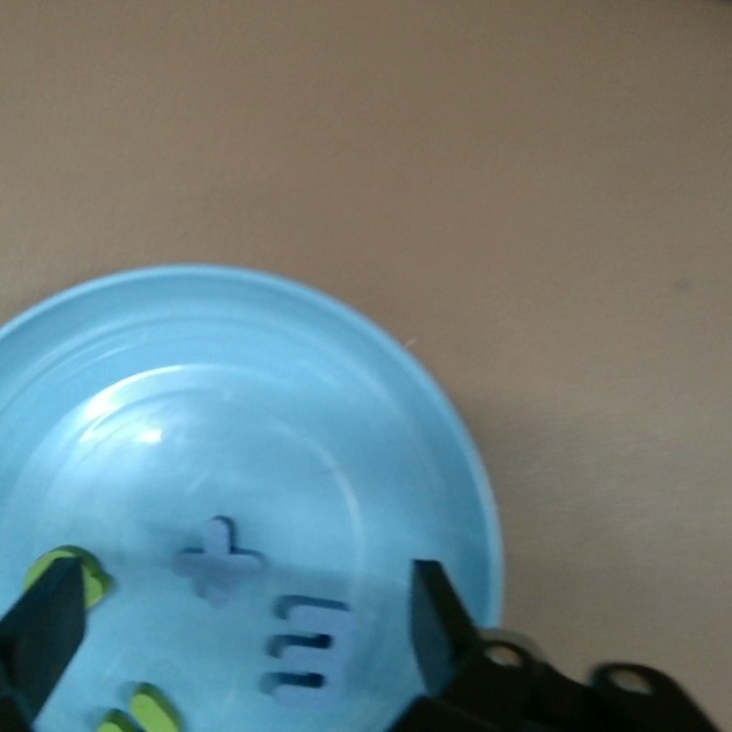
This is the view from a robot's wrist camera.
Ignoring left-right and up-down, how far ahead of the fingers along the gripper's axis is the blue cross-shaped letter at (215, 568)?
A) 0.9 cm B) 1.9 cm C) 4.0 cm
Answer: C
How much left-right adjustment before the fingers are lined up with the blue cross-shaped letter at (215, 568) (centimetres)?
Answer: left by 1.3 cm
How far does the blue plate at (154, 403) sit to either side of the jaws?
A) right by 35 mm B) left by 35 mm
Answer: B
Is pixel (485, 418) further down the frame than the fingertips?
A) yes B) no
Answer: B
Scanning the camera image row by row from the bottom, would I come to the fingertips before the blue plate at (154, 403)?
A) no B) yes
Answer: B
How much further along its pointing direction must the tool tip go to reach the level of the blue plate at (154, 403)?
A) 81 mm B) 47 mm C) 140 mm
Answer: B
